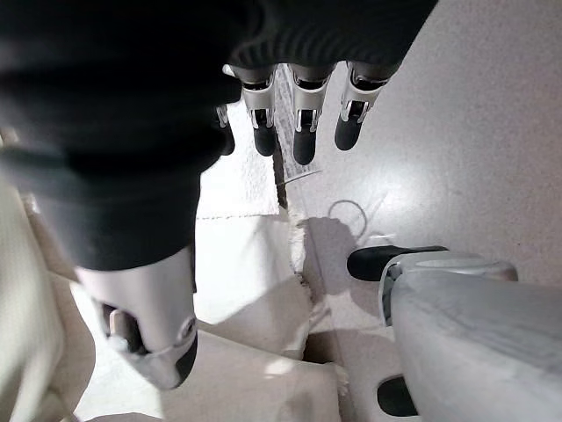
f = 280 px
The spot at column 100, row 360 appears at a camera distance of 298 mm.
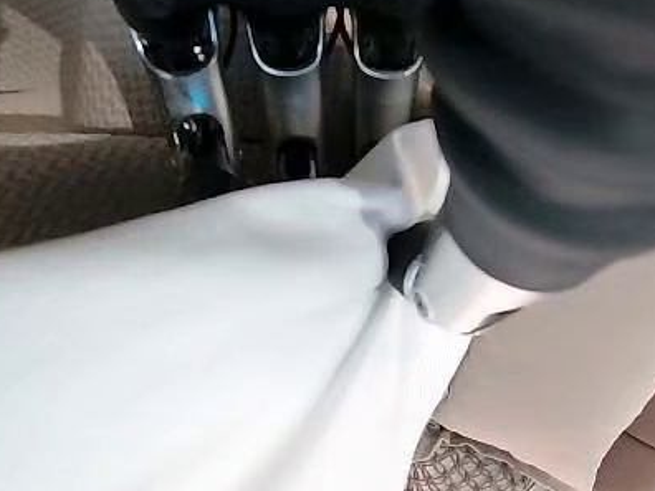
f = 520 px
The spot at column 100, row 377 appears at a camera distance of 96 mm.
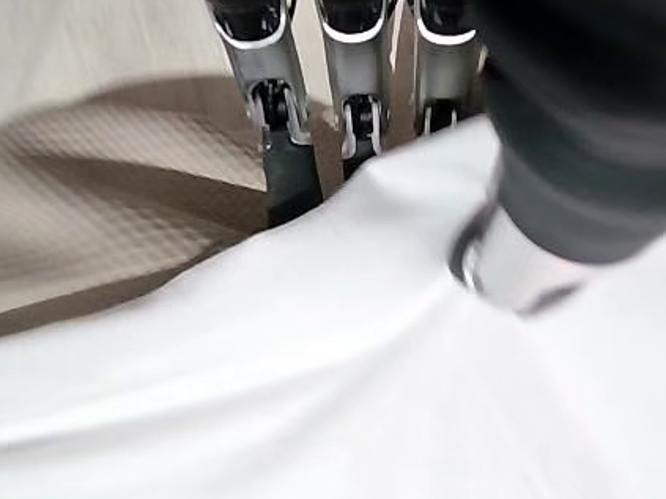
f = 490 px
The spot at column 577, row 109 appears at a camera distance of 57 mm.
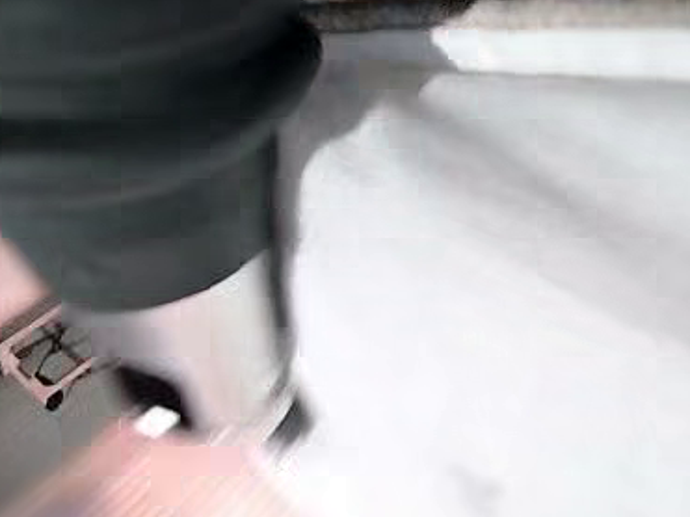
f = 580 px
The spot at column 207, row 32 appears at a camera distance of 73 mm.
